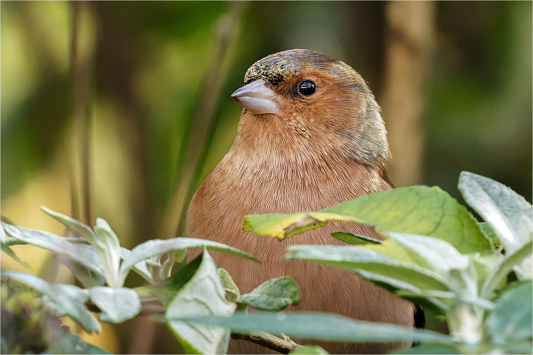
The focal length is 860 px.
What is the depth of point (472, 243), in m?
0.205
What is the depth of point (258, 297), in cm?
21.0
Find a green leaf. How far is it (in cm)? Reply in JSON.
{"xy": [321, 326], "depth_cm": 17.7}
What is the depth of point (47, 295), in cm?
19.4
